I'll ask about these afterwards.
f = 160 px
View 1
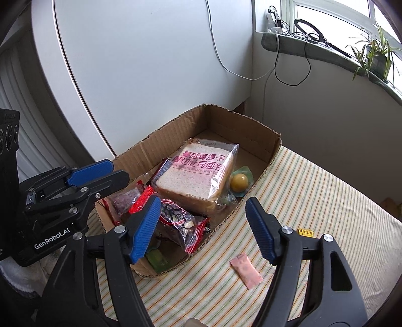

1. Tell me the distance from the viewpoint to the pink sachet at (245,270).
approx. 14.9 centimetres
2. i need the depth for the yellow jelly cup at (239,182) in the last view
approx. 21.3 centimetres
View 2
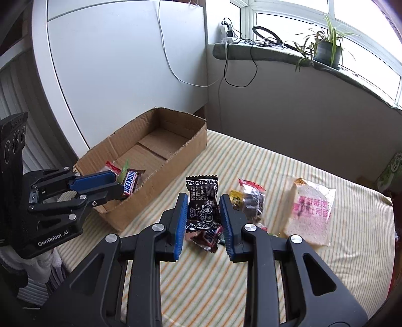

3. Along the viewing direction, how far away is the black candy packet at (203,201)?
approx. 11.9 centimetres
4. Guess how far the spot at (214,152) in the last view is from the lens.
approx. 33.0 centimetres
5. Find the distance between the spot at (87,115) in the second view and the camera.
approx. 29.1 centimetres
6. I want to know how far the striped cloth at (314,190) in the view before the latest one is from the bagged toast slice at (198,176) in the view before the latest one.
approx. 19.9 centimetres
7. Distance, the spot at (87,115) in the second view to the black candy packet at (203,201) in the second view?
approx. 35.8 centimetres
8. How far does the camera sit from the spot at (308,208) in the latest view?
approx. 18.3 centimetres
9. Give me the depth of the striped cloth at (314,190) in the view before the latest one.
approx. 20.8 centimetres
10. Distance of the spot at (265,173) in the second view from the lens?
approx. 28.3 centimetres
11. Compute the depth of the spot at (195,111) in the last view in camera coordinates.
approx. 72.4 centimetres
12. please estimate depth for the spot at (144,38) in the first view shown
approx. 20.8 centimetres
